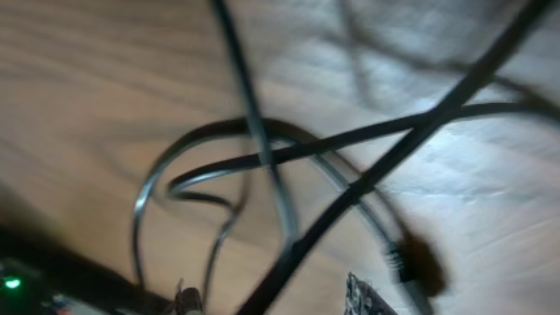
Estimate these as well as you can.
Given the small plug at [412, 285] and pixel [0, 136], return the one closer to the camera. the small plug at [412, 285]
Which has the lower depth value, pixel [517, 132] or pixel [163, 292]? pixel [517, 132]
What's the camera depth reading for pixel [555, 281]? 131 mm
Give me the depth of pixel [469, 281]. 147 mm
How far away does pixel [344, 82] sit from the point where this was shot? 114 mm
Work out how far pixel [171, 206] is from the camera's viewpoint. 203 mm
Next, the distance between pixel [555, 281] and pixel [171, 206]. 156 mm
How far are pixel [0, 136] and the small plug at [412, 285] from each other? 228 mm
